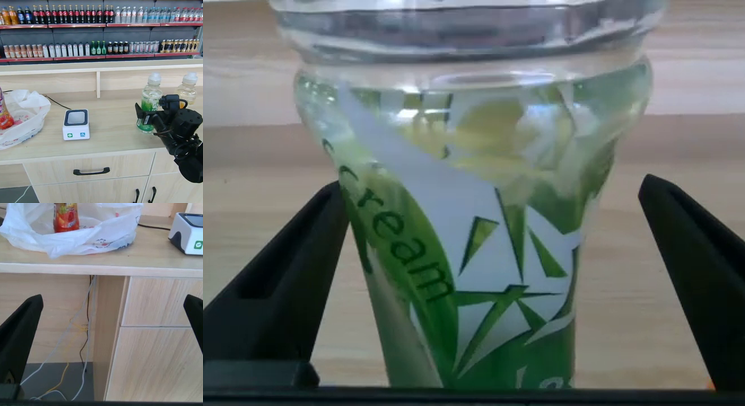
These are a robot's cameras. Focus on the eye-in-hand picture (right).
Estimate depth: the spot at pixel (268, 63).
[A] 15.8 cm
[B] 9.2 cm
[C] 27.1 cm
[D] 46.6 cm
D
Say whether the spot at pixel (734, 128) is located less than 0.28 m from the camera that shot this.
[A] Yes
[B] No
B
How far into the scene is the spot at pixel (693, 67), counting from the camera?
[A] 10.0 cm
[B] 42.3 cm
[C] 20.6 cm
B
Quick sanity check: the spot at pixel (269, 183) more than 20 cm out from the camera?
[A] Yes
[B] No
A
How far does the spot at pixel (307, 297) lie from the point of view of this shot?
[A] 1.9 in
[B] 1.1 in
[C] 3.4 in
C
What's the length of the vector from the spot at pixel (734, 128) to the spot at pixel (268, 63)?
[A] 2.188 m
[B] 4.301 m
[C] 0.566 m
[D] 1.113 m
C
